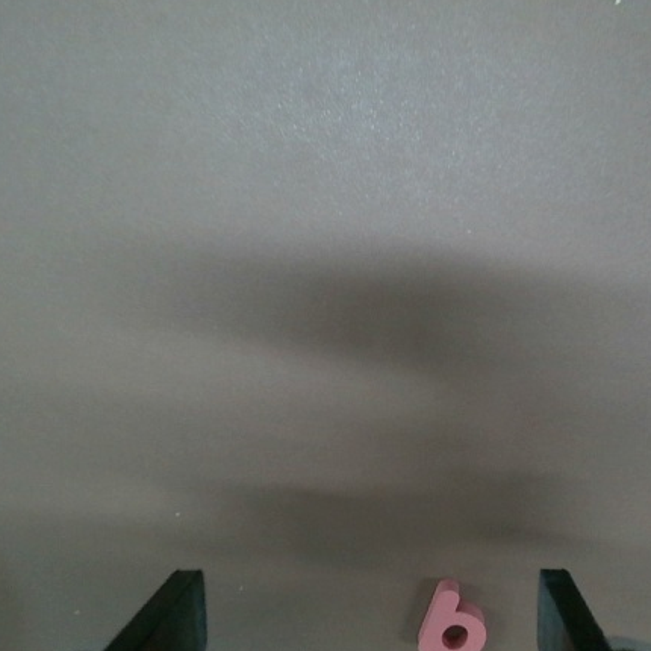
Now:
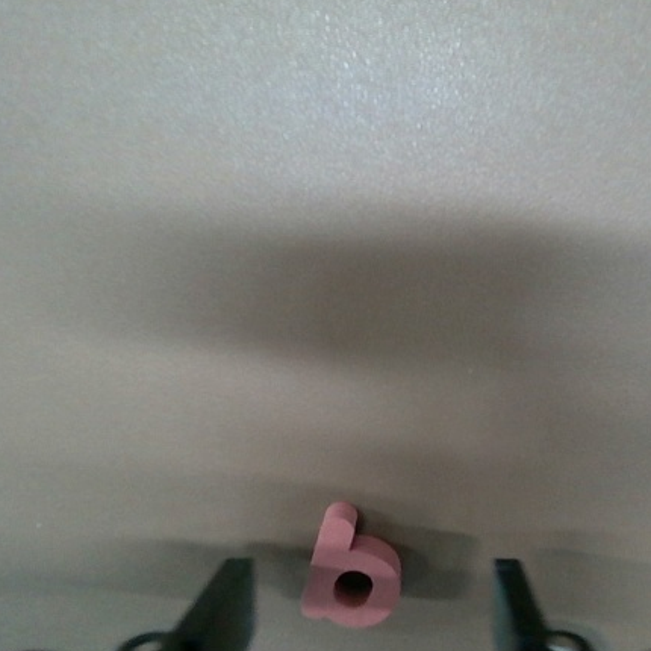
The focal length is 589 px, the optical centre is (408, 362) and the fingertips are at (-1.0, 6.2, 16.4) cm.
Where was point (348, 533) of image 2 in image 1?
[455, 600]
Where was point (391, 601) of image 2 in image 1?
[481, 644]
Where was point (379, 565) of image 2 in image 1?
[473, 621]
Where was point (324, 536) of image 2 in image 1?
[436, 602]
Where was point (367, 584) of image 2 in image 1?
[465, 633]
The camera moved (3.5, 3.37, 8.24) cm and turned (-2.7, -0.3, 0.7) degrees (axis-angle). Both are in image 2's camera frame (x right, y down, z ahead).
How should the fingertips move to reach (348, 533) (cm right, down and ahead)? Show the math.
Match in image 1: (455, 600)
Lens distortion: small
Corrected for the turn = (455, 600) rotated by (2.7, 0.3, -0.7) degrees = (460, 568)
Shift in x = 460 − 348 = 112 px
Pixels from centre = 460 − 408 = 52 px
Depth = (focal length × move right − pixels from centre × move ahead) / shift = (589 × 3.5 − 52 × 8.24) / 112 = (2061.5 − 428.48) / 112 = 1633.02 / 112 = 14.6 cm
Right of the camera = (x − centre x) × depth / focal length = (348 − 408) × 14.6 / 589 = -1.5 cm
Down from the camera = (y − centre y) × depth / focal length = (533 − 362) × 14.6 / 589 = 4.2 cm
Offset = (right, down, depth) − fingertips = (-1.5, 4.2, 14.6) − (-1.0, 6.2, 16.4) = (-0.5, -2.0, -1.8) cm
Would closing now pinch that exact spot? no
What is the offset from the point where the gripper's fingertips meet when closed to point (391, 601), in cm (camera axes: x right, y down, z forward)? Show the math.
Match in image 1: (481, 644)
Lens distortion: small
Corrected for the turn = (481, 644) rotated by (2.7, 0.3, -0.7) degrees = (486, 610)
Shift in x = 486 − 391 = 95 px
Pixels from centre = 486 − 408 = 78 px
Depth = (focal length × move right − pixels from centre × move ahead) / shift = (589 × 3.5 − 78 × 8.24) / 95 = (2061.5 − 642.72) / 95 = 1418.78 / 95 = 14.9 cm
Right of the camera = (x − centre x) × depth / focal length = (391 − 408) × 14.9 / 589 = -0.4 cm
Down from the camera = (y − centre y) × depth / focal length = (601 − 362) × 14.9 / 589 = 6.0 cm
Offset = (right, down, depth) − fingertips = (-0.4, 6.0, 14.9) − (-1.0, 6.2, 16.4) = (0.6, -0.2, -1.5) cm
Would closing now pinch that exact spot? yes
